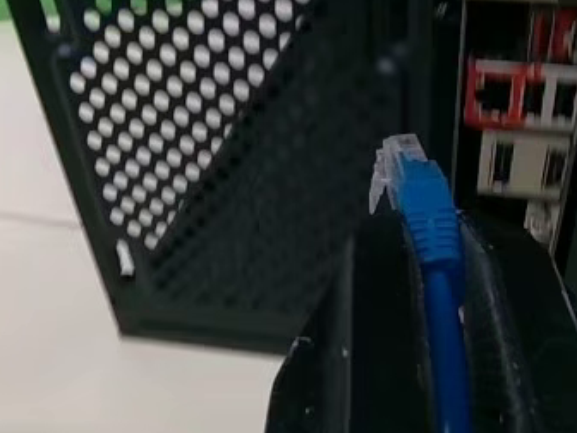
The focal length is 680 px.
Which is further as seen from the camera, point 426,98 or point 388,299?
point 426,98

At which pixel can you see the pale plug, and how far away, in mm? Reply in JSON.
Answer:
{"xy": [399, 170], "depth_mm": 95}

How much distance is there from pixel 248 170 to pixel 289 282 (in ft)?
0.160

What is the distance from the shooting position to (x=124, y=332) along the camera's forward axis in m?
0.286

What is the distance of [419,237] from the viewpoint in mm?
85

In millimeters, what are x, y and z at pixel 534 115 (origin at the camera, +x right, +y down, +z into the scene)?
(69, -28, 182)

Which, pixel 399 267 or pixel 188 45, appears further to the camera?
pixel 188 45

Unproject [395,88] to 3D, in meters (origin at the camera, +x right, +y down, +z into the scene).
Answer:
(0.030, -0.036, 0.185)

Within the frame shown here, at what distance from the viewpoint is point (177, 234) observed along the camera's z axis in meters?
0.243

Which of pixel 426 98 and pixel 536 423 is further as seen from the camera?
pixel 426 98

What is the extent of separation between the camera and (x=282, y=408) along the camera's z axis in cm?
6.7

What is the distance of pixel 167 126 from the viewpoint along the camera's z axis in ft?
0.700

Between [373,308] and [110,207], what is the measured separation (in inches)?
7.31

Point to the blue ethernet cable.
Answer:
(433,232)

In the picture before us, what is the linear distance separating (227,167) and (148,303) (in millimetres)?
79

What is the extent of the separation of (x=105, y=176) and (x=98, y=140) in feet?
0.048

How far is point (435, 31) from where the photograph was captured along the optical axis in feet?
0.565

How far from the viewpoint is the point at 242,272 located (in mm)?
247

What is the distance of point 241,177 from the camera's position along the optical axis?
21.9cm
